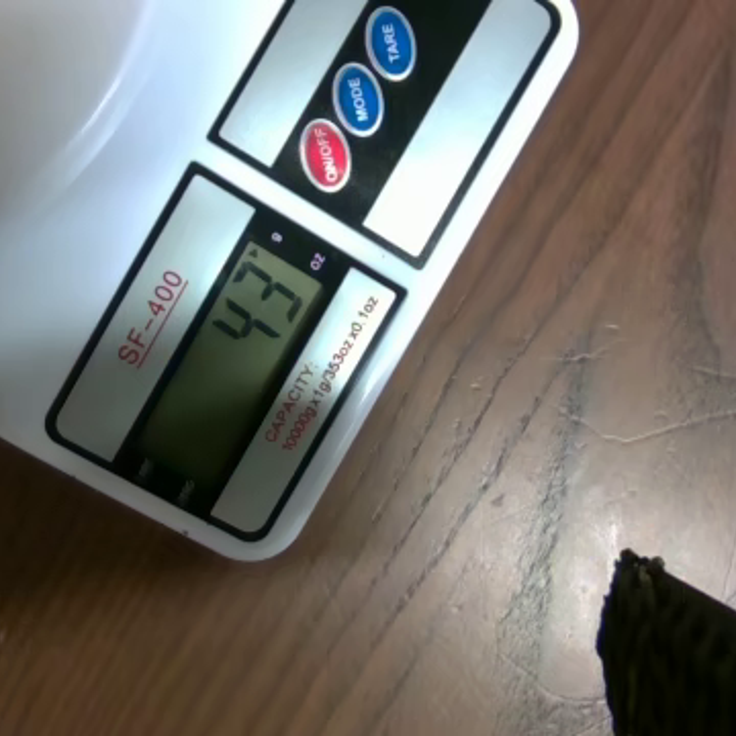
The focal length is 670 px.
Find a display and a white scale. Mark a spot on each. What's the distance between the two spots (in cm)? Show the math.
Display: pixel (197, 436), depth ≈ 14.8 cm
White scale: pixel (115, 207), depth ≈ 14.2 cm
Gap across the image ≈ 5.2 cm
Depth gap = 14.8 − 14.2 = 0.6 cm
Total distance = √(gap across the image² + depth gap²) = √(5.2² + 0.6²) = 5.2 cm
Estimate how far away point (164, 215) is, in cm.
14.4
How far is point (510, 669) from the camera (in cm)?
16.9
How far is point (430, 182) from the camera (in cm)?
15.0
